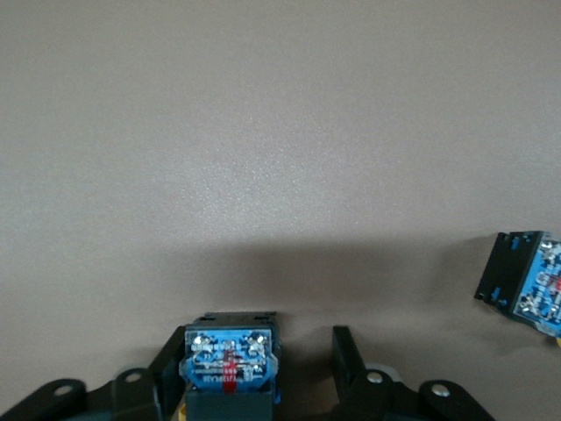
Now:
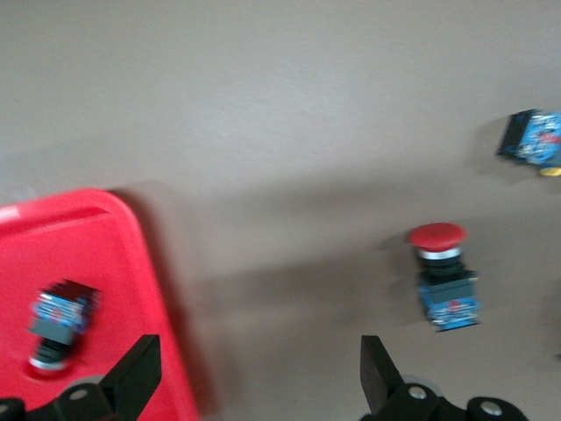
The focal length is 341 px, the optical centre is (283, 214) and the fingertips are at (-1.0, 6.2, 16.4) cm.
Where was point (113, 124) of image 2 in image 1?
out of view
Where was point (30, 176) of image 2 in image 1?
out of view
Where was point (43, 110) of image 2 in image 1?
out of view
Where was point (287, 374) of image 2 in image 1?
out of view
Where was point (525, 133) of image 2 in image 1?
[530, 274]
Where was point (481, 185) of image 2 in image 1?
[450, 348]
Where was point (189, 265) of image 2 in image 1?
out of view
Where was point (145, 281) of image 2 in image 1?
out of view
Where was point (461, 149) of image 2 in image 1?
[416, 282]
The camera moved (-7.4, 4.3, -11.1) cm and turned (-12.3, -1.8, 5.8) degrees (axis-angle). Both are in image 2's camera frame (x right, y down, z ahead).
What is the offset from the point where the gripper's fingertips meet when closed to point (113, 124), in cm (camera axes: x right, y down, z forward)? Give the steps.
Same point in image 1: out of view, so can't triangulate
Estimated depth ≈ 27.7 cm
Right of the camera = (x - centre x) × depth / focal length = (113 - 283) × 27.7 / 341 = -13.8 cm
Down from the camera = (y - centre y) × depth / focal length = (124 - 214) × 27.7 / 341 = -7.3 cm
Offset = (right, down, depth) - fingertips = (-13.8, -7.3, 27.7) - (-1.0, 6.2, 16.4) = (-12.8, -13.5, 11.3) cm
Between the fingers? no
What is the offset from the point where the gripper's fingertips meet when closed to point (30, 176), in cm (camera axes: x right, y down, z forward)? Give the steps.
Same point in image 1: out of view, so can't triangulate
Estimated depth ≈ 29.1 cm
Right of the camera ≈ -21.9 cm
Down from the camera ≈ -3.2 cm
Offset = (right, down, depth) - fingertips = (-21.9, -3.2, 29.1) - (-1.0, 6.2, 16.4) = (-20.9, -9.4, 12.7) cm
Between the fingers? no
